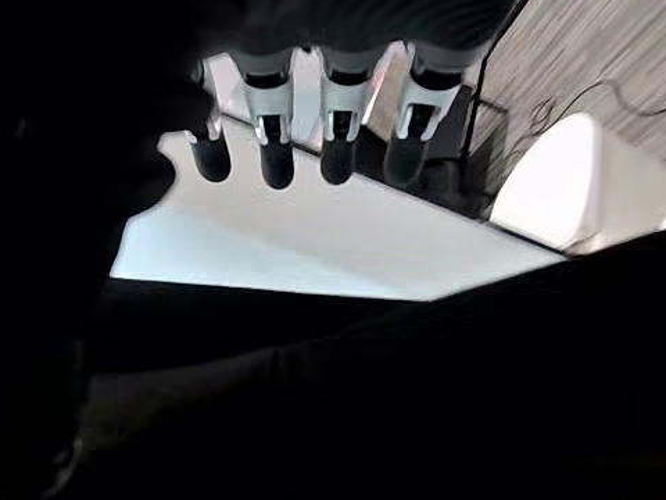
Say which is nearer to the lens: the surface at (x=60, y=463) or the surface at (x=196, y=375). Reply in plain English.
That's the surface at (x=60, y=463).

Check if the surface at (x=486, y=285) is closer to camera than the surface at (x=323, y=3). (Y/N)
N

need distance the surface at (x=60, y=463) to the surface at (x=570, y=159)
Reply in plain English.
Straight line: 101.5 centimetres.

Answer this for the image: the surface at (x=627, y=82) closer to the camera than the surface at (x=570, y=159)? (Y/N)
N

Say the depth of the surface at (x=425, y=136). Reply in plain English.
I'd say 16.5 centimetres.

